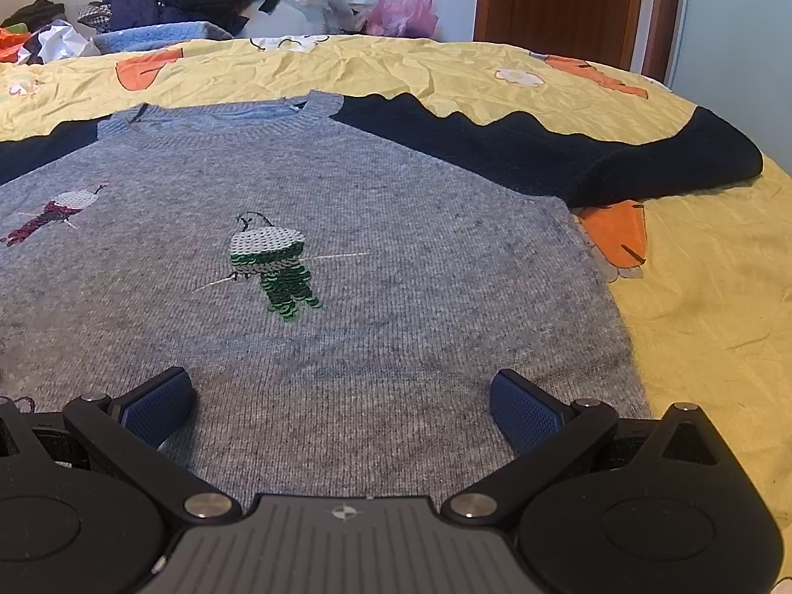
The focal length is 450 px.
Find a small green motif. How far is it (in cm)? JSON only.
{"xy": [268, 251], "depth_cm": 19.9}
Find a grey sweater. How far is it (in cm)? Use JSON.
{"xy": [339, 286], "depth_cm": 18.1}
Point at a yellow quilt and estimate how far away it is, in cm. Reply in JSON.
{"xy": [727, 311], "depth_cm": 16.4}
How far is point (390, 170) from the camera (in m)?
0.260
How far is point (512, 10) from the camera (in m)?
1.844
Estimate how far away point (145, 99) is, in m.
0.389
